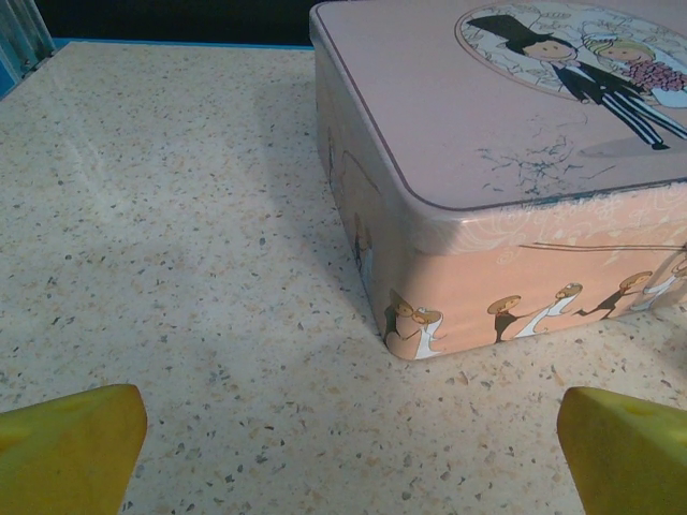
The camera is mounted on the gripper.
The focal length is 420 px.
[request] Is the gripper pointing at the pink tin at x=501, y=142 tightly enough, meaning within 0.05 m?
[reply] no
[request] Along the gripper's forward direction, how far do the fingertips have left to the pink tin at x=501, y=142 (metres)? Roughly is fine. Number only.
[reply] 0.08
